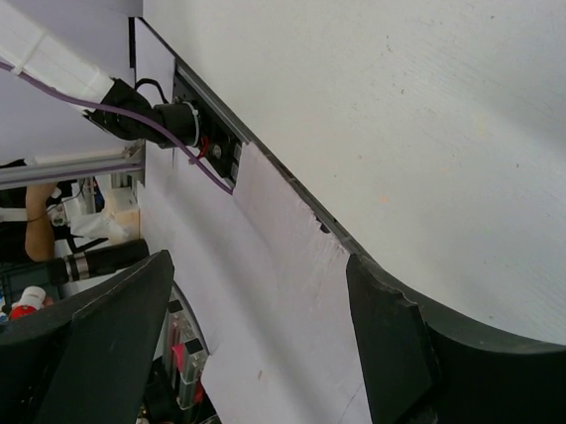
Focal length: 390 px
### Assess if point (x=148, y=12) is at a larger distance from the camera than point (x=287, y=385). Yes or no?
Yes.

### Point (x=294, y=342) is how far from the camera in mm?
491

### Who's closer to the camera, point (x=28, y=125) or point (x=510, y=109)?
point (x=510, y=109)

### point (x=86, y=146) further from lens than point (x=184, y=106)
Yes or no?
Yes.

